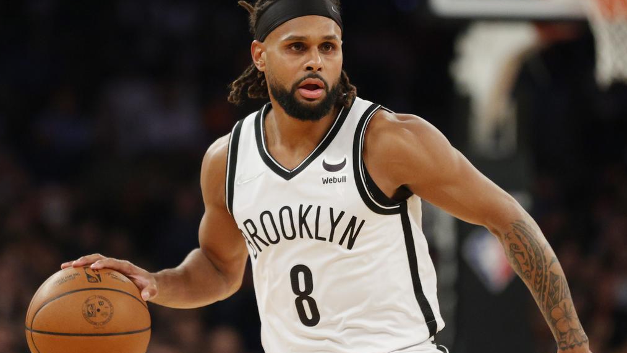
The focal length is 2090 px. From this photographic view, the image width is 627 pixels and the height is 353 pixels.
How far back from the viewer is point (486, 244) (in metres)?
16.7

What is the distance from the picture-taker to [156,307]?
1926cm

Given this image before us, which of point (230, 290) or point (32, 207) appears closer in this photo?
point (230, 290)

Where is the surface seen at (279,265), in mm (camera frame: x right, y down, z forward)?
(-132, 340, 8006)

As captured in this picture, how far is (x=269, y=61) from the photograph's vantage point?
27.1 ft

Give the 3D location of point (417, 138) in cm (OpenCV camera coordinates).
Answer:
(38, -14, 773)

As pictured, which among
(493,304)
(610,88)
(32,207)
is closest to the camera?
(493,304)

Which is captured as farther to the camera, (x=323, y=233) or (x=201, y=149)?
(x=201, y=149)

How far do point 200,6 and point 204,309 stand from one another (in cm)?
615

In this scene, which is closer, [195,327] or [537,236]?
[537,236]

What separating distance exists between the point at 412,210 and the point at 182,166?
47.5ft

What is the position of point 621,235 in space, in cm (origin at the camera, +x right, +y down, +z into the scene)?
(351, 67, 2379)

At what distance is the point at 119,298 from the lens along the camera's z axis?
319 inches

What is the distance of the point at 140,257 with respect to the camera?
21.0 m

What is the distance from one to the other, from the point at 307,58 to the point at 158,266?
13084 millimetres

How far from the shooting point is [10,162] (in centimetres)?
2093

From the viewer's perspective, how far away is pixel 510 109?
17047 mm

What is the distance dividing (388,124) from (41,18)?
1606 cm

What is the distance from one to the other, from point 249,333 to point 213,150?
11.7 metres

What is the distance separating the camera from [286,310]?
7990mm

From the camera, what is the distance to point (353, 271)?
7.85 metres

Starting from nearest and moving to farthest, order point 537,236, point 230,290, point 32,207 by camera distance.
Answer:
point 537,236, point 230,290, point 32,207

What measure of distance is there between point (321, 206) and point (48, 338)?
48.0 inches
